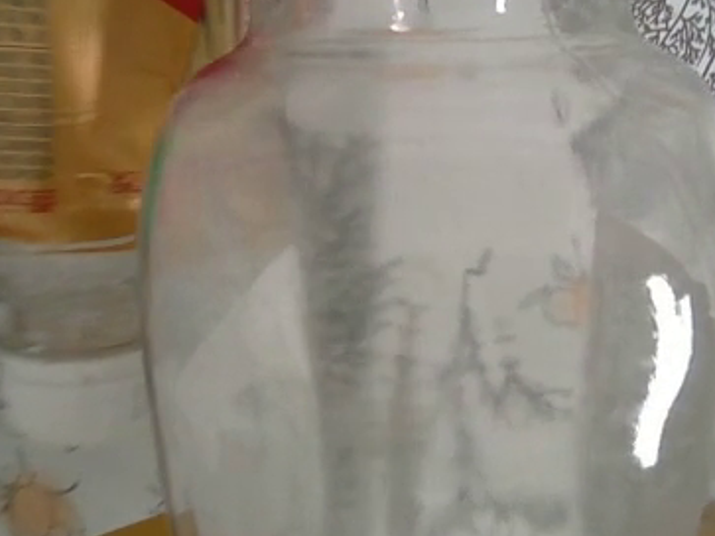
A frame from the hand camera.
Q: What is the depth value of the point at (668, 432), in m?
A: 0.061 m
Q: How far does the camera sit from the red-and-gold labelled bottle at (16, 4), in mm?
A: 102 mm
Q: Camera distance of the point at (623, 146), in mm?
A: 64 mm
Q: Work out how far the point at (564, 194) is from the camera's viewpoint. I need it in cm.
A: 6.1 cm
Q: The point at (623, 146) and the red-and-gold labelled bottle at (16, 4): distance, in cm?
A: 8.0 cm
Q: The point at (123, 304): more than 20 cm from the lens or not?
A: No
